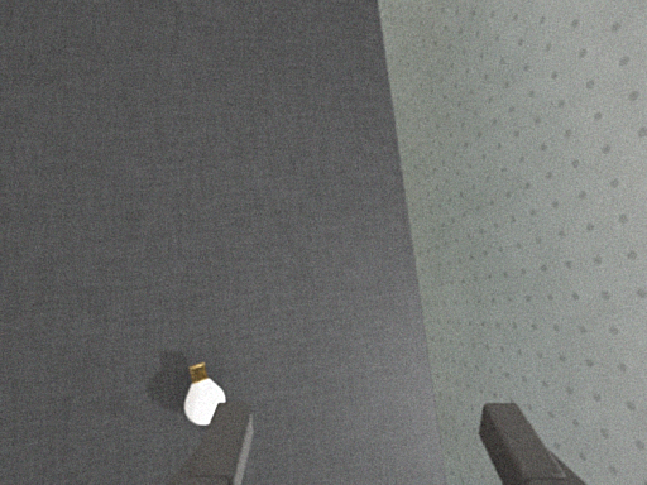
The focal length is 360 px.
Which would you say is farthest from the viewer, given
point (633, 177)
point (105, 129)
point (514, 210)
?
point (514, 210)

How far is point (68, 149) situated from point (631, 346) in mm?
657

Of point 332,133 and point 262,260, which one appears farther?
point 332,133

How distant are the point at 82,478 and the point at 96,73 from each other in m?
0.313

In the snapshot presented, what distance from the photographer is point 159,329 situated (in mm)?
279

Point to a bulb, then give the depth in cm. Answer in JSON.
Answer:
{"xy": [201, 395], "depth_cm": 25.3}

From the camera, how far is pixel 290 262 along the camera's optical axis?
1.009 feet

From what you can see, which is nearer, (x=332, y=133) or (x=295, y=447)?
(x=295, y=447)

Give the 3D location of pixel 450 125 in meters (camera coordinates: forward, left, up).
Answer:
(0.833, -0.293, 0.269)

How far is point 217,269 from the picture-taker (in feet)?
0.969

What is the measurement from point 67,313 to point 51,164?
119 millimetres

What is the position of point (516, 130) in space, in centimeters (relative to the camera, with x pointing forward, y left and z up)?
(63.4, -33.8, 19.6)

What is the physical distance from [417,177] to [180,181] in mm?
812

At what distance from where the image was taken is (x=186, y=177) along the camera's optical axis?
30.5 cm

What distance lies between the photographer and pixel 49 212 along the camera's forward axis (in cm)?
28.0

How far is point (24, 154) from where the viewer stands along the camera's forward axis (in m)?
0.284

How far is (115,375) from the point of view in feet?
0.877

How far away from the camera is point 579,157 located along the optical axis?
20.39 inches
